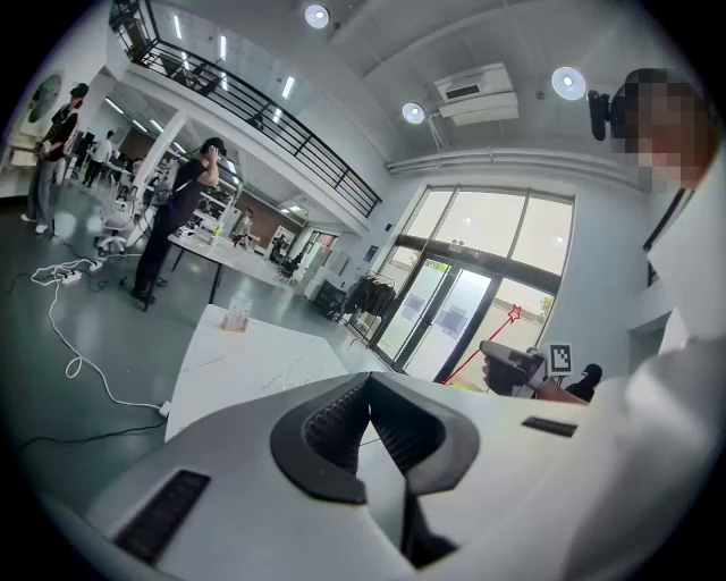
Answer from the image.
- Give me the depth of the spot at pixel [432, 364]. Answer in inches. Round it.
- 108 in
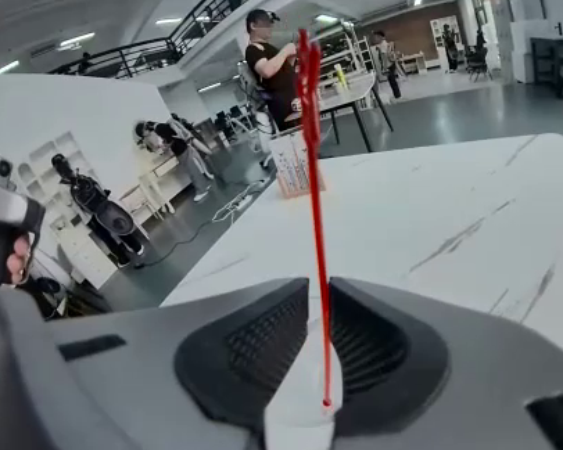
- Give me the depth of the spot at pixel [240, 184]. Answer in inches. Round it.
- 118 in
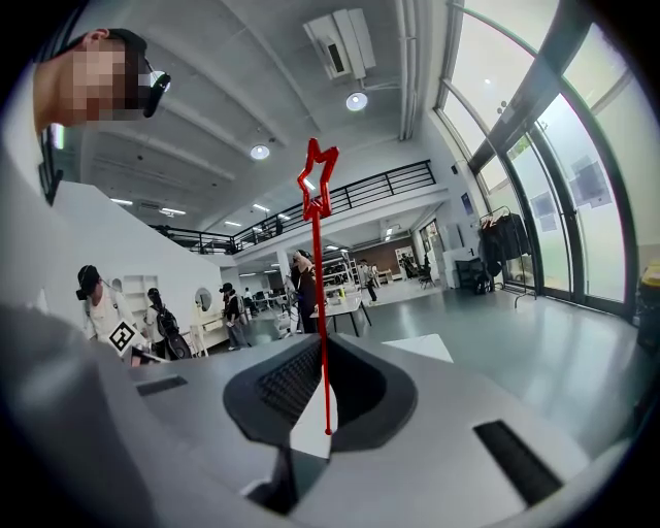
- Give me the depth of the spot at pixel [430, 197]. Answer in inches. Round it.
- 144 in
